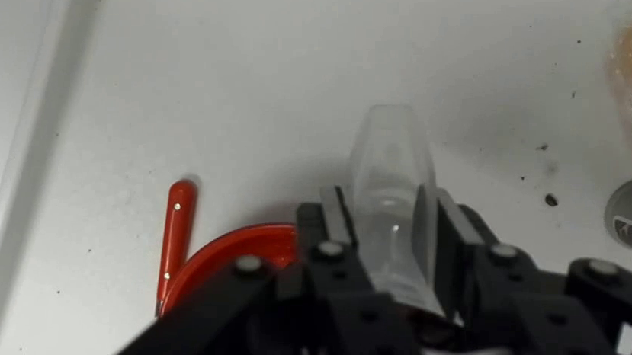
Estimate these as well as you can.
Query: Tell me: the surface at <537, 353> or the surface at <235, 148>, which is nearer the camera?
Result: surface at <537, 353>
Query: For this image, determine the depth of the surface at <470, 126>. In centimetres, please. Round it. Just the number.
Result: 35
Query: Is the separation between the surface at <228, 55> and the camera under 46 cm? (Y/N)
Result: Y
